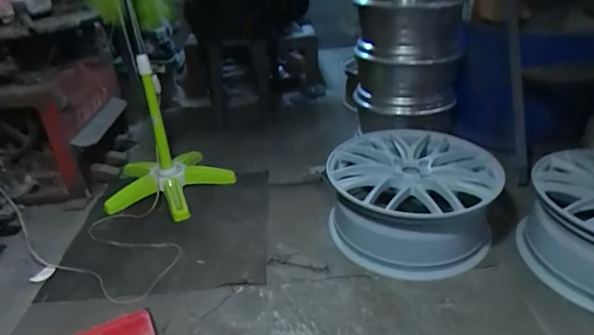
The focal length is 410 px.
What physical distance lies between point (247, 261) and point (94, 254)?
0.463m

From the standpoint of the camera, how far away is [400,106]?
1.600 meters

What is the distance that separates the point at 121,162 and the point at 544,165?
1.613 m

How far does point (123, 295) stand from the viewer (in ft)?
3.656

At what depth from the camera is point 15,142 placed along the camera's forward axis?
64.84 inches

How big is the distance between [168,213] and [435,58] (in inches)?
41.97

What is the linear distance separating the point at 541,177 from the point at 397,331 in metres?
0.534

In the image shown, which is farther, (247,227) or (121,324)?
(247,227)

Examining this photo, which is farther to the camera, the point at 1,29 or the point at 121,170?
the point at 121,170

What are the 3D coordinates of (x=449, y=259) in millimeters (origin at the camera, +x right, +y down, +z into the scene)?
(398, 238, 1079)

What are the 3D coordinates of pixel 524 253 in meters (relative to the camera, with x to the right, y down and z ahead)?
(0.589, 0.223, 1.073)

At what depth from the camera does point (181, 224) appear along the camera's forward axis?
143.4 cm

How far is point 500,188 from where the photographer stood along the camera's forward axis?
1.029 m

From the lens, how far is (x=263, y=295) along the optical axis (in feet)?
3.435

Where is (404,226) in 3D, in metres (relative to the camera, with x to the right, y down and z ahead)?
(0.271, 0.148, 1.044)

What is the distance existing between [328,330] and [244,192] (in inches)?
29.60

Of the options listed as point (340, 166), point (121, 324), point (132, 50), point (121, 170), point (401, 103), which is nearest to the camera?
point (121, 324)

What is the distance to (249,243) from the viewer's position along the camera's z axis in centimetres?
134.4

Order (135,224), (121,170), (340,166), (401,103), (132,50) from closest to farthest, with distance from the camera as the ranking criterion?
(340,166) → (135,224) → (401,103) → (121,170) → (132,50)

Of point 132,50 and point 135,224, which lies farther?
point 132,50

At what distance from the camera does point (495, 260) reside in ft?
3.623

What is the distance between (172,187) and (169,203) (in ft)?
0.290

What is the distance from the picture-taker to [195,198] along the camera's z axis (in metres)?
1.570
